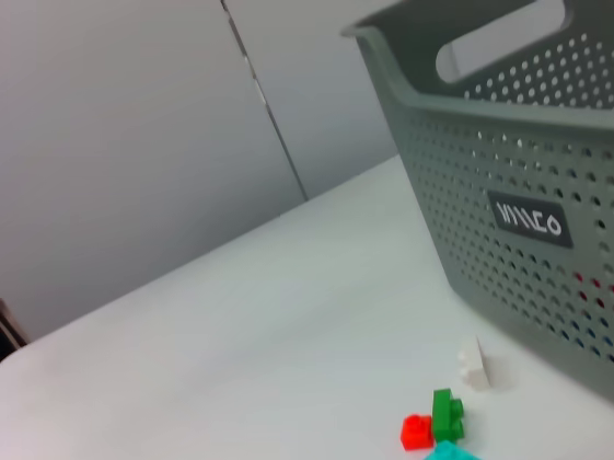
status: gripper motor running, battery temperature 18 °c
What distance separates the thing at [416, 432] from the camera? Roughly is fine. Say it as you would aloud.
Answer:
Fourteen inches
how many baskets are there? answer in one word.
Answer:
one
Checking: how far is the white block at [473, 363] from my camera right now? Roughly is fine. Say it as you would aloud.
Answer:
Fifteen inches
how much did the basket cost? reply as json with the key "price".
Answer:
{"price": "can't tell from the photo"}
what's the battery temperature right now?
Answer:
18 °c
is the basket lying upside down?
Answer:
no, it's upright
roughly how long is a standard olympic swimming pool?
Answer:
an olympic swimming pool is about 50 metres long.
